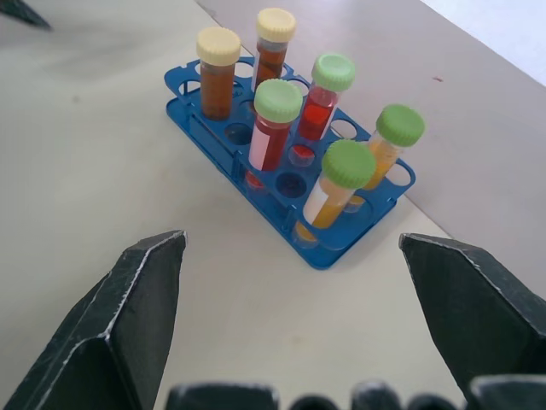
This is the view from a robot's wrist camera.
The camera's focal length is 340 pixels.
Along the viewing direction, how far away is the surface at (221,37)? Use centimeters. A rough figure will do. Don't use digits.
Twenty-six centimetres

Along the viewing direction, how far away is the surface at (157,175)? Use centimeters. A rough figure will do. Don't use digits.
Thirty-two centimetres

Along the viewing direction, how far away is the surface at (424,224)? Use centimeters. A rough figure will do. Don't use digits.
Thirty-five centimetres

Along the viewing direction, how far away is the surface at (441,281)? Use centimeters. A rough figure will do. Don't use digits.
Eight centimetres

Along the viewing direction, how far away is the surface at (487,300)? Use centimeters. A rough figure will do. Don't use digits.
Seven centimetres

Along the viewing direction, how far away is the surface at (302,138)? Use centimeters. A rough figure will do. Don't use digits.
Thirty-two centimetres

